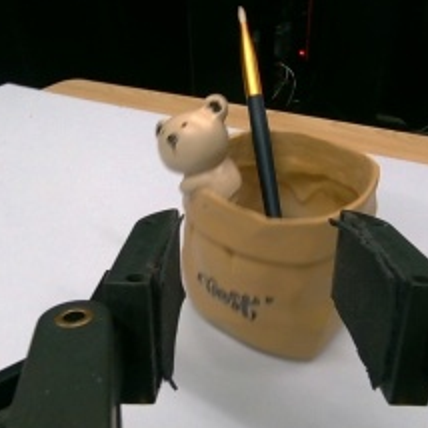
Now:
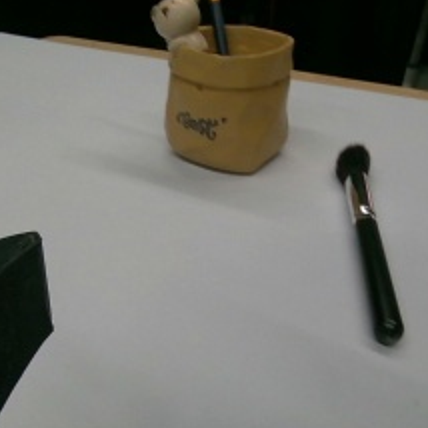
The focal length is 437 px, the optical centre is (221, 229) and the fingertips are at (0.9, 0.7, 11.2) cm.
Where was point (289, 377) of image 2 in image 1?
out of view
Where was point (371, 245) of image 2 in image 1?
out of view
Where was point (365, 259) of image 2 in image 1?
out of view
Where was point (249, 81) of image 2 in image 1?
[307, 254]
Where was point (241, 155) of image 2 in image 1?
[292, 341]
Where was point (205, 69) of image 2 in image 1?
[239, 232]
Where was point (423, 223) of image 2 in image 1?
out of view
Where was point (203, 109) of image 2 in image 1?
[236, 279]
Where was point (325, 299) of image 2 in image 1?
out of view
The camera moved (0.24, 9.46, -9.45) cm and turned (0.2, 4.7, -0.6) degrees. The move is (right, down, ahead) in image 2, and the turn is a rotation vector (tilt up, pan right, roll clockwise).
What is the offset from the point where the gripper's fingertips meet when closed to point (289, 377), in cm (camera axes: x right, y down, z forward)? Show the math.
In image 1: out of view, so can't triangulate
Depth by eye ~ 16.5 cm
Right of the camera = (x - centre x) * depth / focal length = (289 - 221) * 16.5 / 437 = 2.6 cm
Down from the camera = (y - centre y) * depth / focal length = (377 - 229) * 16.5 / 437 = 5.6 cm
Offset = (right, down, depth) - fingertips = (2.6, 5.6, 16.5) - (0.9, 0.7, 11.2) = (1.7, 4.9, 5.3) cm
If I closed now, would that point be between the fingertips? no
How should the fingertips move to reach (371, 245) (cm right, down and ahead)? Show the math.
In image 1: out of view, so can't triangulate
Depth by eye ~ 20.7 cm
Right of the camera = (x - centre x) * depth / focal length = (371 - 221) * 20.7 / 437 = 7.1 cm
Down from the camera = (y - centre y) * depth / focal length = (245 - 229) * 20.7 / 437 = 0.8 cm
Offset = (right, down, depth) - fingertips = (7.1, 0.8, 20.7) - (0.9, 0.7, 11.2) = (6.2, 0.1, 9.5) cm
If I closed now, would that point be between the fingertips? no
